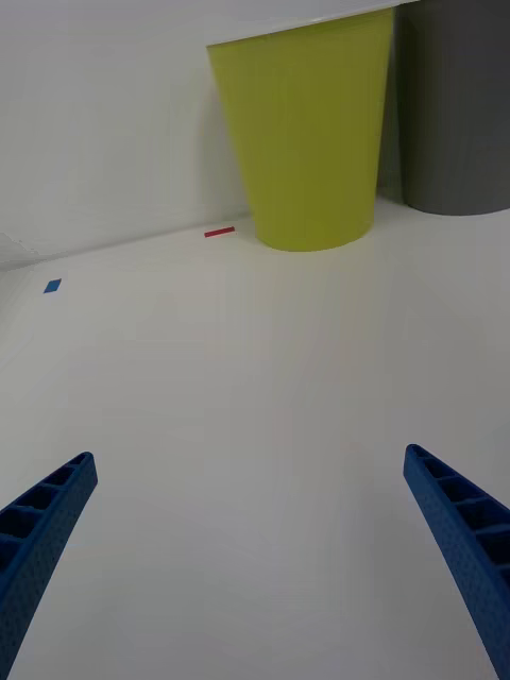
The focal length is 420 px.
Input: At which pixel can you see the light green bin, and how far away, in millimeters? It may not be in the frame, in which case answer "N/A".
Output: (308,139), 437 millimeters
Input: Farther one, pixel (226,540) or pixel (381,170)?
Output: Pixel (381,170).
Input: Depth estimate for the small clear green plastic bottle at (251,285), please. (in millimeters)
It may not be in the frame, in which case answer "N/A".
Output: N/A
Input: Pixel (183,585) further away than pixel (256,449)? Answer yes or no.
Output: No.
